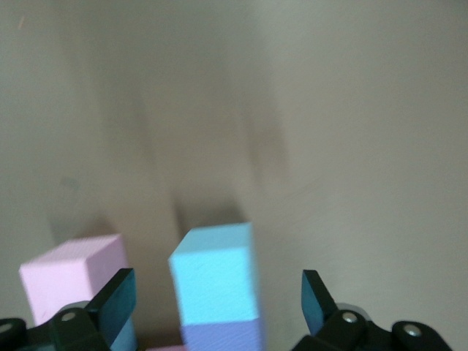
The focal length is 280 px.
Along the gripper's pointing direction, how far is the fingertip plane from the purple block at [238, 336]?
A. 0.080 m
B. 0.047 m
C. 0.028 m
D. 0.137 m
B.
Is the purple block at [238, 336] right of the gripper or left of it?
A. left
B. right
B.
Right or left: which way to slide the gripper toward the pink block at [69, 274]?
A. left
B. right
A.
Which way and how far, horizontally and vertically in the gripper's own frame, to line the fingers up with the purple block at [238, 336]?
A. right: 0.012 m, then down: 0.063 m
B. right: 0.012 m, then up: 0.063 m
A.
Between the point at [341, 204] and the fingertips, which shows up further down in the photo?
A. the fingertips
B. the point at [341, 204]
A.
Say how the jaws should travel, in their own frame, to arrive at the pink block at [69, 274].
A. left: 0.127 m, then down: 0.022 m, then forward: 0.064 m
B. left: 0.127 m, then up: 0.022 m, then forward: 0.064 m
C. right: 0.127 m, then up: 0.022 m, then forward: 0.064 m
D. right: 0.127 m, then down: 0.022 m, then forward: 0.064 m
A.
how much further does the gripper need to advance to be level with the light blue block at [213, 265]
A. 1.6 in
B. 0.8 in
A.
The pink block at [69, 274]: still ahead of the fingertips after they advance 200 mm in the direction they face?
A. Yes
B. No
B.
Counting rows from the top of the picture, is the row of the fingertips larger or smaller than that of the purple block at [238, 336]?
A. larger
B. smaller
B.
